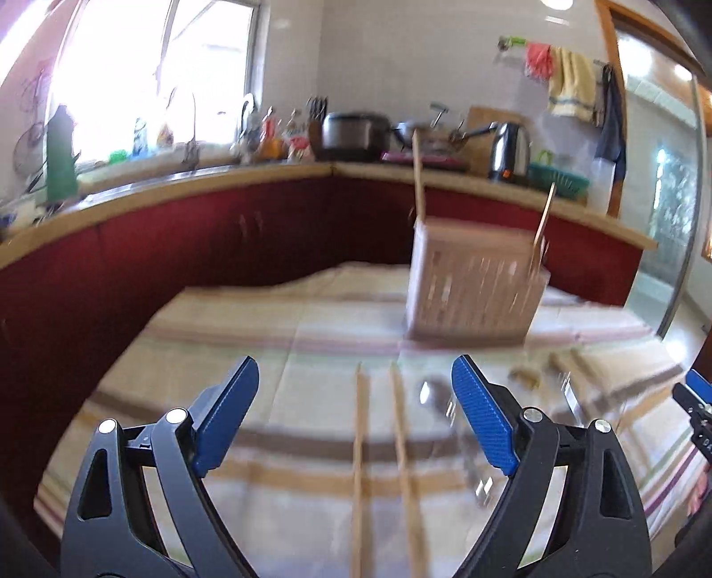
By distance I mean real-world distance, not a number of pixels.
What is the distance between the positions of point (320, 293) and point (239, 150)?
38.48 inches

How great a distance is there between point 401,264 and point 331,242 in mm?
296

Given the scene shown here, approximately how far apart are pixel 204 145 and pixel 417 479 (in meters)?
1.404

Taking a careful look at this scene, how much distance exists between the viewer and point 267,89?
1.140 m

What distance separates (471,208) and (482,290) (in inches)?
20.82

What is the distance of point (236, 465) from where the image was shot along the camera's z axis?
177mm

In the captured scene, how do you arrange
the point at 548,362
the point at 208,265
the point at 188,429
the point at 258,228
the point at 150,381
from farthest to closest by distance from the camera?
the point at 258,228 → the point at 208,265 → the point at 548,362 → the point at 150,381 → the point at 188,429

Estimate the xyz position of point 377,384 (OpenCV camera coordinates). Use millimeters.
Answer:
(22, 103, 277)

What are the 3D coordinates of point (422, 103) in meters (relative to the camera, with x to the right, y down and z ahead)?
(0.339, -0.948, 1.162)

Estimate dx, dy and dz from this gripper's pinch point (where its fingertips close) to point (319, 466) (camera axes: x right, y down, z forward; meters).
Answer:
(-0.030, 0.112, 0.058)

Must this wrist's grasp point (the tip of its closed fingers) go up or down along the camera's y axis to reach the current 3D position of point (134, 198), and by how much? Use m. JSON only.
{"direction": "up", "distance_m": 0.210}

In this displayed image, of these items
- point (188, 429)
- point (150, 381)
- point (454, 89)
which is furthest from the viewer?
point (454, 89)

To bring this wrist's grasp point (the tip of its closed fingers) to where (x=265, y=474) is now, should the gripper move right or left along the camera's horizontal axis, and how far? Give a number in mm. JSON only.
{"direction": "left", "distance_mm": 73}

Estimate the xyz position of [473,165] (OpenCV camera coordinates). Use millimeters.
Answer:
(531, -554, 1080)

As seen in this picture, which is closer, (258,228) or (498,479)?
(498,479)

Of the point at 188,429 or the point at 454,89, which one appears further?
the point at 454,89

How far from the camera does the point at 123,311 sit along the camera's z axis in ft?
1.430

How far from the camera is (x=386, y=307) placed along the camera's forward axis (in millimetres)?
420

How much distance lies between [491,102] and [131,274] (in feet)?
4.952

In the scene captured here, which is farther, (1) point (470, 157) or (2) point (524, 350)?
(1) point (470, 157)

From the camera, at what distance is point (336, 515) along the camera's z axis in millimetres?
149

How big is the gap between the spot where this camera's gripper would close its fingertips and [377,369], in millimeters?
179

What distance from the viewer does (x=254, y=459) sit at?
0.185 metres

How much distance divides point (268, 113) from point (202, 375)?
4.021 feet

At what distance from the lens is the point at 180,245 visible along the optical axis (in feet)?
1.748

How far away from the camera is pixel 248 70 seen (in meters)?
1.078

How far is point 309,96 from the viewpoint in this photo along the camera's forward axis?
4.596ft
